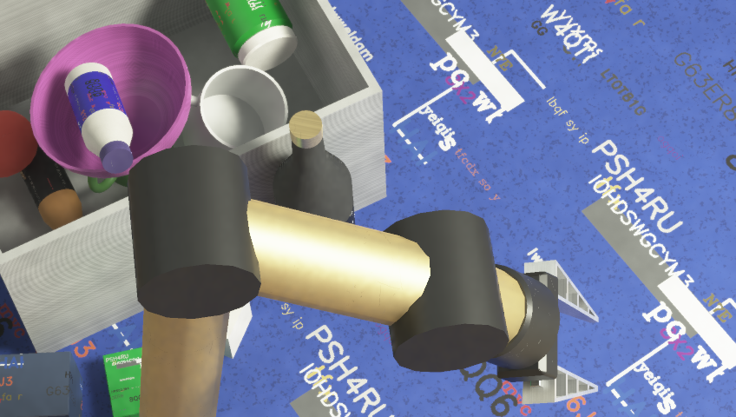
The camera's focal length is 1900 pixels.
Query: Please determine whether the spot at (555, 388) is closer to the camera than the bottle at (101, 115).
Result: Yes.
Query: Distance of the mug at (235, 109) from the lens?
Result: 201cm.
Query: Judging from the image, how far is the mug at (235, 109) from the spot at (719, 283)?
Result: 54cm.
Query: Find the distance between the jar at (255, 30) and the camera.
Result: 192cm.
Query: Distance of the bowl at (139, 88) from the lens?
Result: 194cm.
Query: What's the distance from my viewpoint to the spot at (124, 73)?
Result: 194cm.
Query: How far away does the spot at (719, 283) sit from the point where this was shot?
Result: 197cm.
